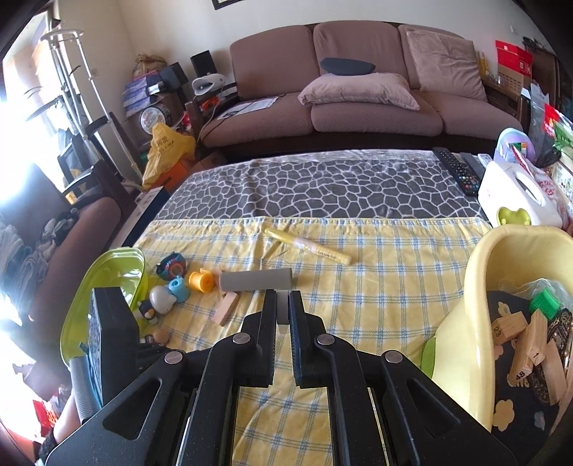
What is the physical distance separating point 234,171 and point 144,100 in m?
1.468

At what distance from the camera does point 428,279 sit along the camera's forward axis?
0.811ft

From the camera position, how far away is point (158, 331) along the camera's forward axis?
264mm

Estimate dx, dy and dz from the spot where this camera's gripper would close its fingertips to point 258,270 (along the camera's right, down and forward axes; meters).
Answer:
(-0.032, 0.007, 0.167)

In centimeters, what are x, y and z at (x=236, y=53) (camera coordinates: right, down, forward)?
(-32.0, -133.8, 116.3)

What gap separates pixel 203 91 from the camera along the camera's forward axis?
3.421ft

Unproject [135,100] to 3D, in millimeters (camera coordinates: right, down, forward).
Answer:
(-1179, -1112, 1233)

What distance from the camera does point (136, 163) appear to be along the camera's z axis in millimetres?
1097

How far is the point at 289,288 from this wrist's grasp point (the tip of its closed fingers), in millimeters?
157

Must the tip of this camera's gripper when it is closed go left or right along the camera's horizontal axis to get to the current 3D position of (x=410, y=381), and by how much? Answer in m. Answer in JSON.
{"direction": "right", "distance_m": 0.042}

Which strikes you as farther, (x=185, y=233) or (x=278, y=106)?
(x=278, y=106)

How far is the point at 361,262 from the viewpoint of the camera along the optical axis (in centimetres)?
29.5

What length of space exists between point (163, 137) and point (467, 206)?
1.156m

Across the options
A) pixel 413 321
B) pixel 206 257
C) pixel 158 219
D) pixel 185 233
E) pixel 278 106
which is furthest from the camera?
pixel 278 106

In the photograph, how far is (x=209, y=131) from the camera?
1.033 metres

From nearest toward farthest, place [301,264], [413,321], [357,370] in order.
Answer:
1. [357,370]
2. [413,321]
3. [301,264]

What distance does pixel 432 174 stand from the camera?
389 mm

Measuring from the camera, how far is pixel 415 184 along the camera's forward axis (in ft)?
1.247

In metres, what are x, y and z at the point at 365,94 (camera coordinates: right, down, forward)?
(0.351, -0.594, 0.723)

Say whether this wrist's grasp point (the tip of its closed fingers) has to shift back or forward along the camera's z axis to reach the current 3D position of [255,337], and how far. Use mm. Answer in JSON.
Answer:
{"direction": "back", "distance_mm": 48}

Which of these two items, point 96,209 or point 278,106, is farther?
point 278,106

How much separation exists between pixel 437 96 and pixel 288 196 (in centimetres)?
118.6

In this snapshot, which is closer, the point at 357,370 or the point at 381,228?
the point at 357,370

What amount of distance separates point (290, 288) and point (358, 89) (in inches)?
34.20

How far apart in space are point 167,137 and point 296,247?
933 millimetres

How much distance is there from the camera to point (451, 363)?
108mm

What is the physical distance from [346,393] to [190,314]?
0.299 m
